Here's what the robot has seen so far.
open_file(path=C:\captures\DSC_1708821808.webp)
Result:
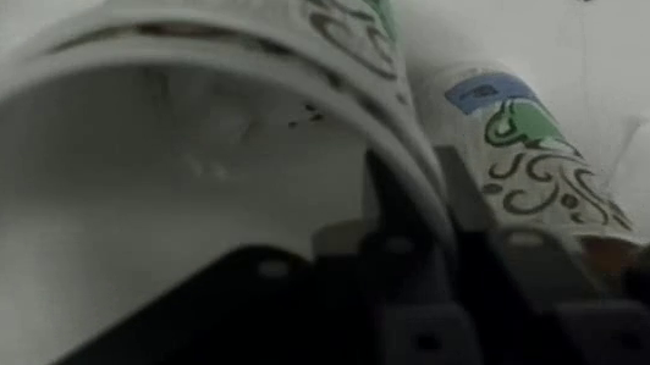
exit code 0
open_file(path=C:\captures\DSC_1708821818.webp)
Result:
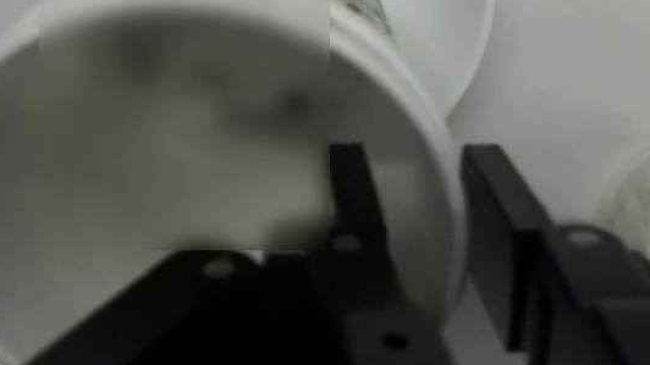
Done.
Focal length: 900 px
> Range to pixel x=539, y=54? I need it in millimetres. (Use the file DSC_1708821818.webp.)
267 mm.
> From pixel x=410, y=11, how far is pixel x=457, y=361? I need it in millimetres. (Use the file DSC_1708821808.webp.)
271 mm.
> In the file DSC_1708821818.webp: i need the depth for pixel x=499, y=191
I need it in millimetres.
150 mm.
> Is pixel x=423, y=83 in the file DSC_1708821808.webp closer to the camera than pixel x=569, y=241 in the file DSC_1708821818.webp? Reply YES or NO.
NO.
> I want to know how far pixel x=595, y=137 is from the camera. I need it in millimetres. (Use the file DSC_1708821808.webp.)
410 mm.
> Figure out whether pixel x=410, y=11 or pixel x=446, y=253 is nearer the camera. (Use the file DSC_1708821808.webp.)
Pixel x=446, y=253.
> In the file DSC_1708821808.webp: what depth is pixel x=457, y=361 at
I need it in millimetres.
98 mm.
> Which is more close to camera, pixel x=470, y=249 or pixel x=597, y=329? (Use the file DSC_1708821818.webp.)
Pixel x=597, y=329.
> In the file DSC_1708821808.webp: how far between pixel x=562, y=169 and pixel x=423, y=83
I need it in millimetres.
82 mm.
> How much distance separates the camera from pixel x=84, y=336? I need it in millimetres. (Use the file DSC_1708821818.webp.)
107 mm.
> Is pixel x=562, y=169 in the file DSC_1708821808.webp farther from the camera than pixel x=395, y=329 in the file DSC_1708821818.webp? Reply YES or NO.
YES.
